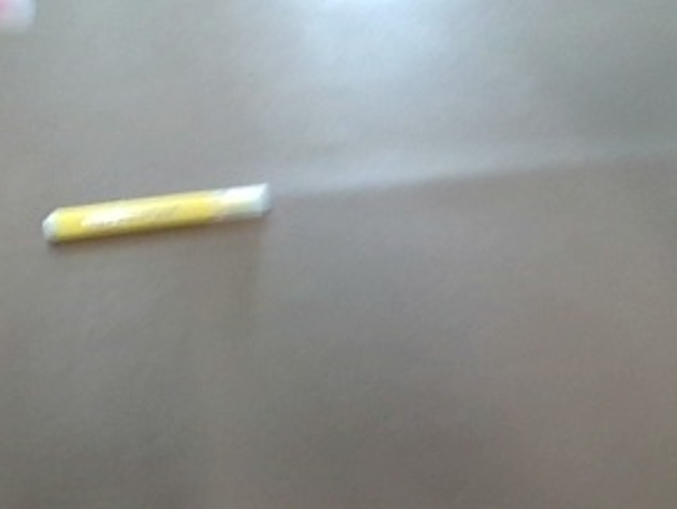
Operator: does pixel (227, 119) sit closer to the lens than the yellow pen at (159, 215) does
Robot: Nope.
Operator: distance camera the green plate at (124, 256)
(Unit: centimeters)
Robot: Green plate not visible.
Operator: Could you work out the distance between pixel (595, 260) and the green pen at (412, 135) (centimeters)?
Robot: Not in this picture.
